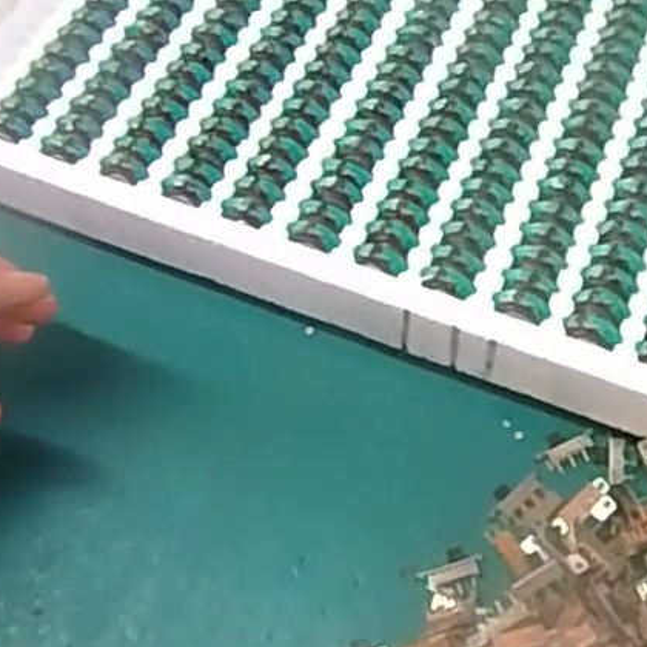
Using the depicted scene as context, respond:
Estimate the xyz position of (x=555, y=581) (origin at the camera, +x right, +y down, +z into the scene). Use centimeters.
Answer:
(7.2, 7.9, 31.2)

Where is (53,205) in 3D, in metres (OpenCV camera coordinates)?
(-0.098, -0.044, 0.369)

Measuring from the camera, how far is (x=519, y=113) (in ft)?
1.203

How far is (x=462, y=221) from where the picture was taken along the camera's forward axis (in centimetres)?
34.5

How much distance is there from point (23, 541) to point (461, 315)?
0.164 metres

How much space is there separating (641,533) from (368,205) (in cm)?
14.2

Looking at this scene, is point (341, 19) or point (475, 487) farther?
point (341, 19)

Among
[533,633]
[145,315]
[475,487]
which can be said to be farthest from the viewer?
[145,315]

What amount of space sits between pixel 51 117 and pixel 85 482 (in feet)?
0.446

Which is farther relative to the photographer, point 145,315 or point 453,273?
point 145,315

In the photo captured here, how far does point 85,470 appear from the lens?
0.357m

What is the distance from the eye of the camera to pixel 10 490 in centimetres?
35.7

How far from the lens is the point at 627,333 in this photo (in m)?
0.322

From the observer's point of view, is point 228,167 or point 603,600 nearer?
point 603,600

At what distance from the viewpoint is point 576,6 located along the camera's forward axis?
0.391 m

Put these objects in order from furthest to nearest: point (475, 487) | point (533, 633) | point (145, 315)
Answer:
point (145, 315), point (475, 487), point (533, 633)

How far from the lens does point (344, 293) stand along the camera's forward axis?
0.330 metres

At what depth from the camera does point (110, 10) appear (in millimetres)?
405

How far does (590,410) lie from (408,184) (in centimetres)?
10.1

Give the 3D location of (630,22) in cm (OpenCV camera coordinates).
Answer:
(12.5, -12.2, 38.5)

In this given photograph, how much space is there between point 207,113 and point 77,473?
138 mm

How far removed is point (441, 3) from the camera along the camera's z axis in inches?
15.57

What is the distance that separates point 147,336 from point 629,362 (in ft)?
0.574
